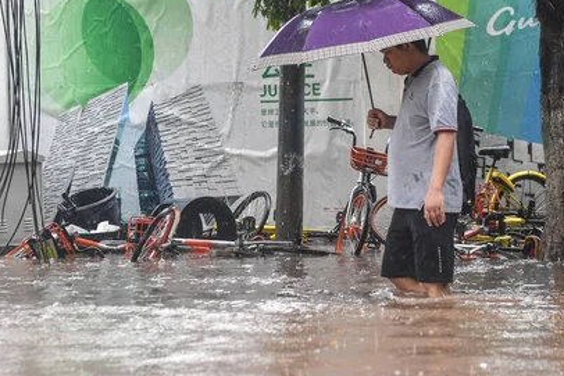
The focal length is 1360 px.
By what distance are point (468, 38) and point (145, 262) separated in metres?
4.61

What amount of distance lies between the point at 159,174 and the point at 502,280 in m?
6.99

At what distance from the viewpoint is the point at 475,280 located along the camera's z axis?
984 cm

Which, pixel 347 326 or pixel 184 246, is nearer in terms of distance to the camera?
pixel 347 326

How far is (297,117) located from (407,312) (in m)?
7.59

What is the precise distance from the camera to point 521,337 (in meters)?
5.95

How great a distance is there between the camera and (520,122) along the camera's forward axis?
47.9 ft

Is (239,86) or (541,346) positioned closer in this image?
(541,346)

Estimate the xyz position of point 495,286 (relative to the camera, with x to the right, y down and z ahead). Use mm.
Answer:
(1465, 678, 9288)

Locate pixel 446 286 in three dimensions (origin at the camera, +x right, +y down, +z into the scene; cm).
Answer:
(89, 53, 729)

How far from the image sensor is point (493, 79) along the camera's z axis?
14.7 m

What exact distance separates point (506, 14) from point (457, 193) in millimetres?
7797

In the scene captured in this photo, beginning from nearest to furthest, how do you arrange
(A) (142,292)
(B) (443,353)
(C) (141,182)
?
(B) (443,353), (A) (142,292), (C) (141,182)

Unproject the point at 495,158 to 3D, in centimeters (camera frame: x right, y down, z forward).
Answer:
(215, -29, 1367)

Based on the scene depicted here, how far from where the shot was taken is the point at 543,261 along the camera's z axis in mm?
11603

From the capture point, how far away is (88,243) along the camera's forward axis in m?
13.4

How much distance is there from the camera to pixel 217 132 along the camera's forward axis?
15.7m

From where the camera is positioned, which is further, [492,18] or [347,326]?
[492,18]

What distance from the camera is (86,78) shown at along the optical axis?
16209 mm

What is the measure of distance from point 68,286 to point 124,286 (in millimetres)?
398

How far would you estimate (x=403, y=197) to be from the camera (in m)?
7.19

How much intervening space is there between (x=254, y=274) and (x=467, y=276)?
1.69 m

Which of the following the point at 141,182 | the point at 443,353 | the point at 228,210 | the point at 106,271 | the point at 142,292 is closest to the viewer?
the point at 443,353
